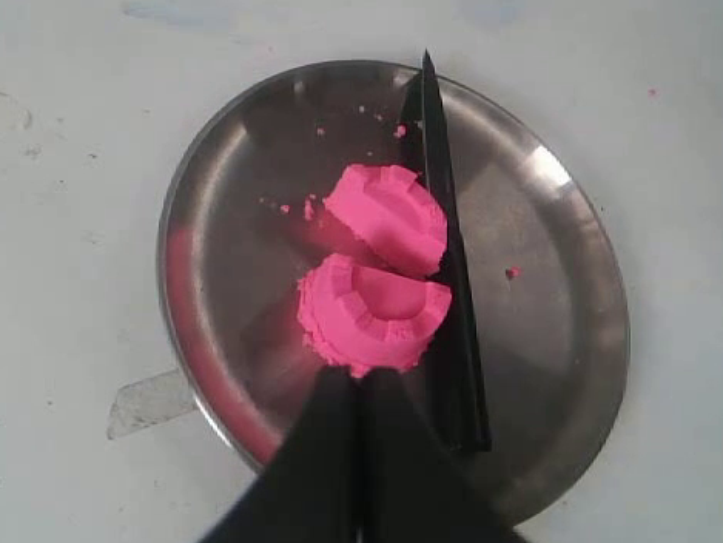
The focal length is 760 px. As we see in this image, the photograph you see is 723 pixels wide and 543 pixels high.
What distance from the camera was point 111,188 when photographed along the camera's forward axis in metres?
0.373

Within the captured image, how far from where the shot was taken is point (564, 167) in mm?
456

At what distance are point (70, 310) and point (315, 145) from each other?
157 mm

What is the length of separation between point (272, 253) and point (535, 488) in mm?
173

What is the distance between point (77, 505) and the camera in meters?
0.317

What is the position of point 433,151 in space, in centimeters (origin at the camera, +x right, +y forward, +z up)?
(4.2, 43.2, 6.9)

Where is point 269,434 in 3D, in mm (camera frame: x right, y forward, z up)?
(-42, 349, -73)

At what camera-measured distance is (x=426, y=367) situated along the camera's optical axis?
0.391 meters

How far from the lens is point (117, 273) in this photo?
1.173ft

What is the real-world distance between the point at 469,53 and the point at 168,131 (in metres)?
0.210

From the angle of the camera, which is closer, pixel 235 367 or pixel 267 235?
pixel 235 367

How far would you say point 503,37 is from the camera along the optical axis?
0.509m

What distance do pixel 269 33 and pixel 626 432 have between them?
0.302 meters

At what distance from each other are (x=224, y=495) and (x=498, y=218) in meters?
0.218

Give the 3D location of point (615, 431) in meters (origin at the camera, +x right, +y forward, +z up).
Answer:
(0.135, 0.416, -0.084)

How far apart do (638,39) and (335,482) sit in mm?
548

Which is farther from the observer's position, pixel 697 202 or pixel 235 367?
pixel 697 202

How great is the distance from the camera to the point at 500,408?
39.6 cm

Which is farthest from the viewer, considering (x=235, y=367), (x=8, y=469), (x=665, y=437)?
(x=665, y=437)

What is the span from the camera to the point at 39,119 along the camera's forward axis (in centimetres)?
37.4

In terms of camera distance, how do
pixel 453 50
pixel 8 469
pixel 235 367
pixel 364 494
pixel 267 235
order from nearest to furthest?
pixel 364 494, pixel 8 469, pixel 235 367, pixel 267 235, pixel 453 50

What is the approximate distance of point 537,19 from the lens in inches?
20.77

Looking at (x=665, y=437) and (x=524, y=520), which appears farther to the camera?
(x=665, y=437)
